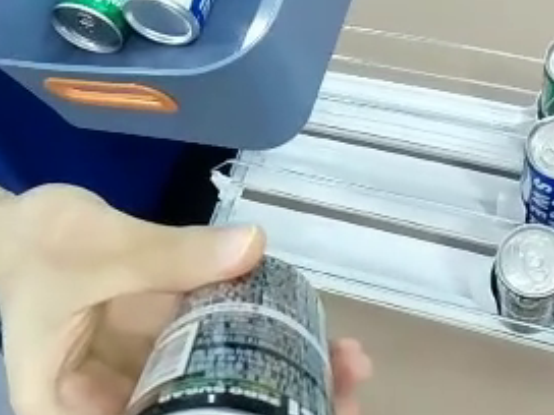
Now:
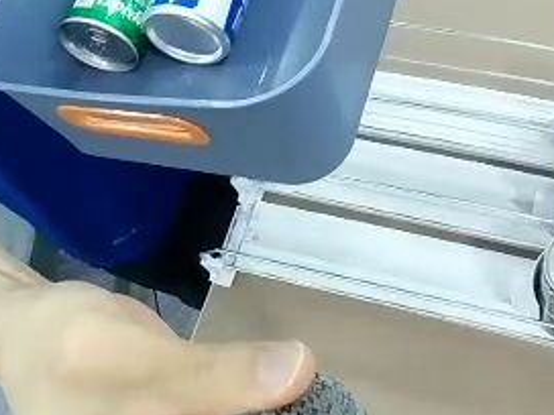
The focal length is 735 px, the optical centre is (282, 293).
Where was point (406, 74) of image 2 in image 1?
[378, 78]
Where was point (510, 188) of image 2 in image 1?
[475, 189]
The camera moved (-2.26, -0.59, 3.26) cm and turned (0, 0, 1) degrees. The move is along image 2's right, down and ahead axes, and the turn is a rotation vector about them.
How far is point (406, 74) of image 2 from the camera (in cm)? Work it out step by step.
In image 1: (378, 78)
Lens distortion: too large to triangulate
Depth ≈ 65.2 cm
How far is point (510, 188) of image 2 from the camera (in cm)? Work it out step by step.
In image 1: (475, 189)
Lens distortion: too large to triangulate
Depth ≈ 59.4 cm
